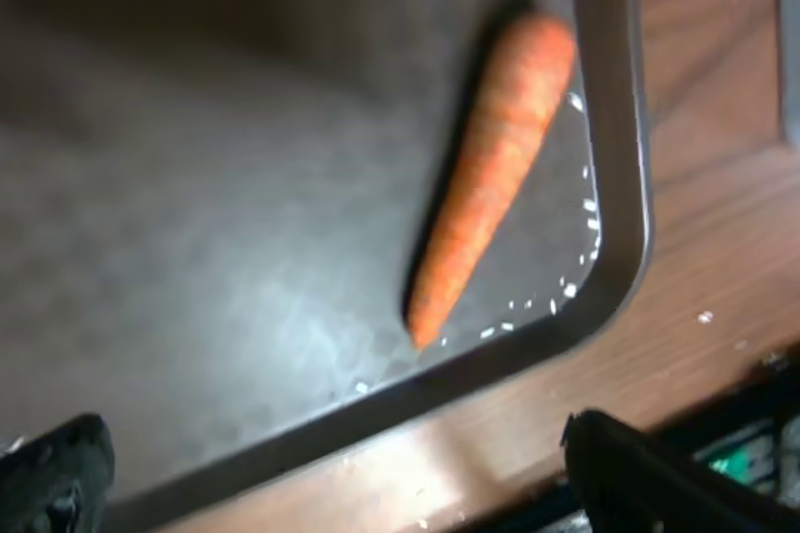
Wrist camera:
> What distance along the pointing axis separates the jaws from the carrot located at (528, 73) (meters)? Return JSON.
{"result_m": 0.095}
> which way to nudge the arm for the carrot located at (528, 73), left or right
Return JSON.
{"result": "right"}
